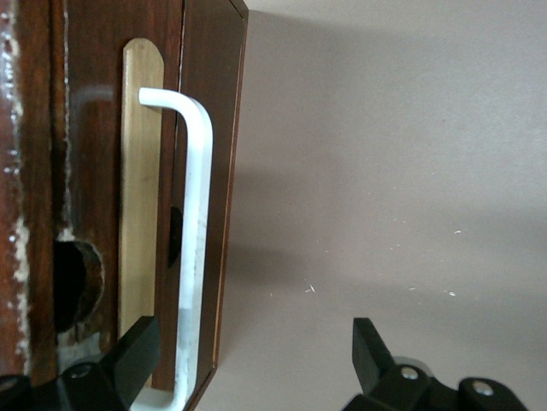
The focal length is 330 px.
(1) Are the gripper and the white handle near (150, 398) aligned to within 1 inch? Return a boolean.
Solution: False
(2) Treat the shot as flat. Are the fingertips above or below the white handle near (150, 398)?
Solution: Above
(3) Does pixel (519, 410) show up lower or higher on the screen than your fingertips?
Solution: Lower
